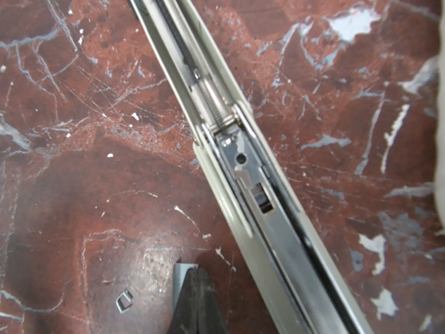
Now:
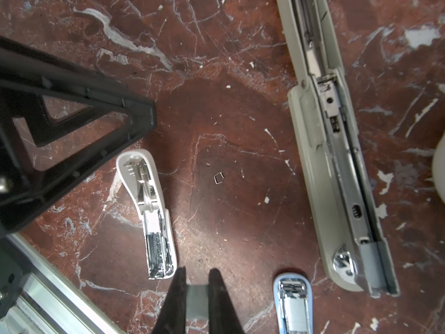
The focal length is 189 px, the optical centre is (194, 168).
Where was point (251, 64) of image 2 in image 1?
[134, 115]
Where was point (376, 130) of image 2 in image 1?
[336, 171]
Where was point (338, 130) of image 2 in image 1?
[270, 206]
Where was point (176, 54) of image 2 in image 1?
[32, 125]
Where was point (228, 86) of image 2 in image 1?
[109, 155]
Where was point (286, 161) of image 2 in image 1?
[218, 251]
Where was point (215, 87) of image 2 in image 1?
[93, 160]
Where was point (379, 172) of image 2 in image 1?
[362, 237]
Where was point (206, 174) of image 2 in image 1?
[105, 297]
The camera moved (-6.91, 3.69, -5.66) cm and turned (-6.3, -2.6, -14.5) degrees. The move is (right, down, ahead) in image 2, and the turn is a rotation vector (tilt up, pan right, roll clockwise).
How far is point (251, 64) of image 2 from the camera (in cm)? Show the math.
Same point in image 1: (134, 115)
Lens distortion: small, but non-square pixels can throw off triangulation
Depth by eye ≈ 16.3 cm
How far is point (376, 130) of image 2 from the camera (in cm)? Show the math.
Same point in image 1: (336, 171)
Lens distortion: small
Without the rotation = (336, 171) rotated by (6.3, 2.6, 14.5) degrees = (346, 188)
Parallax in y = 188 − 130 = 58 px
Pixels from centre = 188 − 168 = 20 px
Depth = (focal length × move down − pixels from centre × move ahead) / parallax = (189 × 3.69 − 20 × (-5.66)) / 58 = (697.41 − (-113.2)) / 58 = 810.61 / 58 = 14.0 cm
